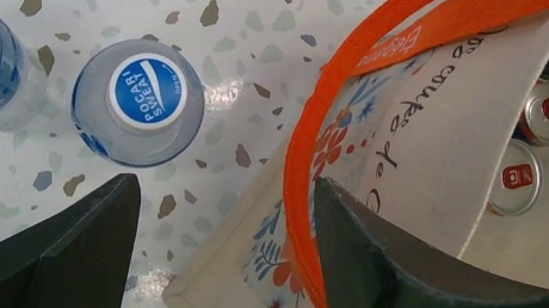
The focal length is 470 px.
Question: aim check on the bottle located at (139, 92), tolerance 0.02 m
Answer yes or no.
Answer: No

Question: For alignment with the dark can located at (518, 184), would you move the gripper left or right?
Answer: Right

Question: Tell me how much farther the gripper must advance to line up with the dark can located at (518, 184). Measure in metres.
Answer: Roughly 0.085 m

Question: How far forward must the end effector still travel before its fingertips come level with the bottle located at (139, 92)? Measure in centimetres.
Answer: Roughly 3.9 cm

